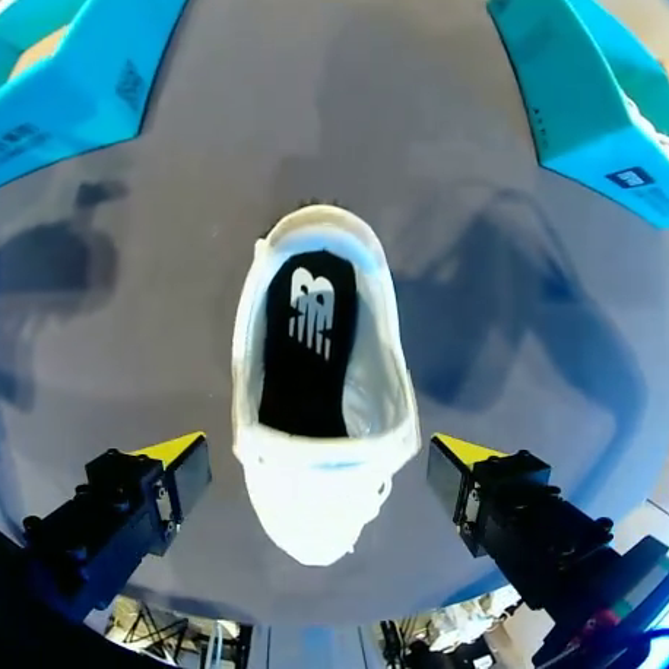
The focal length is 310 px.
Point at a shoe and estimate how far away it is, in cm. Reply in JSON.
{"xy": [323, 405], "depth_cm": 21.5}
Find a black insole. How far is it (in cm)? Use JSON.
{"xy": [314, 289], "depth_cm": 19.7}
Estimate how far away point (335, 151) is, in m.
0.227
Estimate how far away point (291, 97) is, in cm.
21.7
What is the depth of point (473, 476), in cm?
7.1
